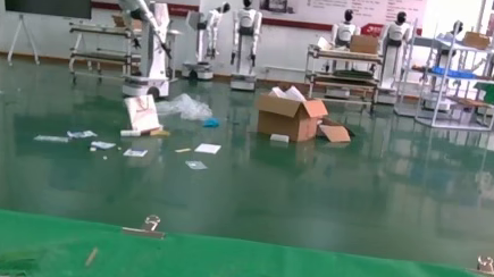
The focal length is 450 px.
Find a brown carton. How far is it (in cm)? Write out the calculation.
Pixel: (283, 116)
Edge pixels: (258, 115), (317, 122)
Size in the image = sqrt((317 - 258)**2 + (122 - 115)**2) = 59 px
True size ~ 57.3 cm
Distance = focal length * true size / size in the image = 450 * 57.3 / 59 = 437.0 cm
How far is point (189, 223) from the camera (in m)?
2.522
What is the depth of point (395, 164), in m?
4.289
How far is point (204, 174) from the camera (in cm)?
331.4
